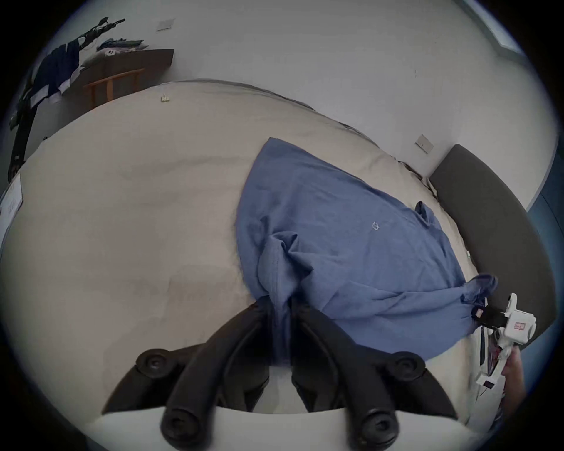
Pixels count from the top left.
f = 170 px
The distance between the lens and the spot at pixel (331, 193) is 25.3 cm.
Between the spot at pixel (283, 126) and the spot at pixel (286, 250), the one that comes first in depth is the spot at pixel (286, 250).
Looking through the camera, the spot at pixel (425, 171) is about 103.4 cm away.
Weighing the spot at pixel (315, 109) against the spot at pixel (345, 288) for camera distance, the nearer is the spot at pixel (345, 288).
